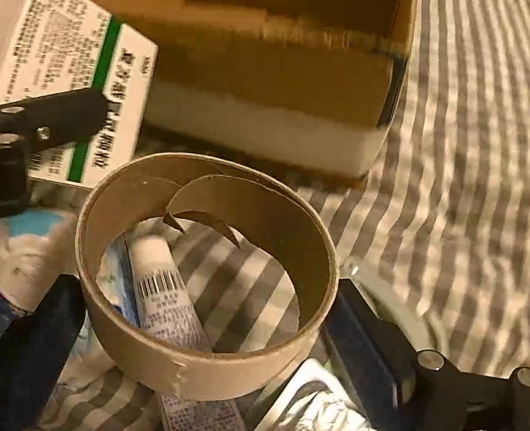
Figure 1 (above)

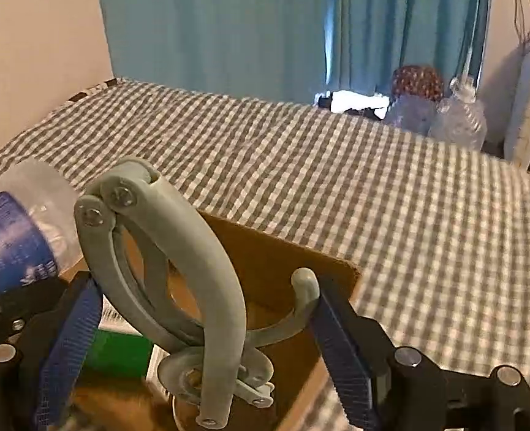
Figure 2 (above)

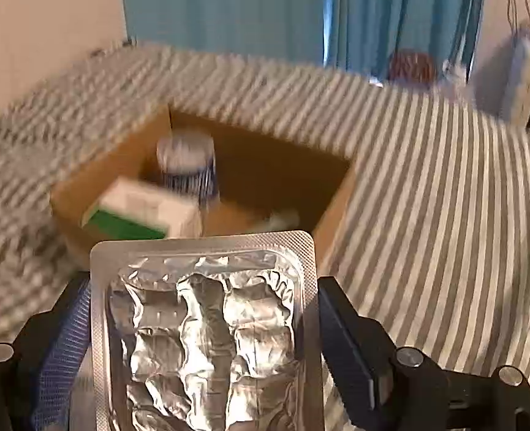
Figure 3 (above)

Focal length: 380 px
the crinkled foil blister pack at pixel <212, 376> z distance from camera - 9.7 centimetres
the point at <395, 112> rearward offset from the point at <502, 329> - 25.9 centimetres
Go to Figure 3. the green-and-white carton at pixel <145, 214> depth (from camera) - 32.2 centimetres
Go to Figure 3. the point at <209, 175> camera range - 39.3 centimetres
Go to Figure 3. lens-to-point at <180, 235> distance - 30.9 centimetres
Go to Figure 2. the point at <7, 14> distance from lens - 48.6 centimetres
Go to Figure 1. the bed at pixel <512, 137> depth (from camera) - 24.6 centimetres
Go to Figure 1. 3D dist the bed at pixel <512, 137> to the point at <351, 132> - 16.3 centimetres
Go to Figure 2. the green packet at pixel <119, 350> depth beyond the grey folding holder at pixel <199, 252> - 16.4 centimetres
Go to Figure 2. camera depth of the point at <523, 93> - 143.5 centimetres
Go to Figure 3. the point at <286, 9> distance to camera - 159.6 centimetres
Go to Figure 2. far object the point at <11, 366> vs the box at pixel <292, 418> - the box at pixel <292, 418>
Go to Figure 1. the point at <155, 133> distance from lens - 24.6 centimetres
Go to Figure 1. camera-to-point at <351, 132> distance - 18.7 centimetres
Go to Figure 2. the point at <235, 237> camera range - 32.1 centimetres
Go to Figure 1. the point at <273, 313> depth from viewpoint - 16.2 centimetres
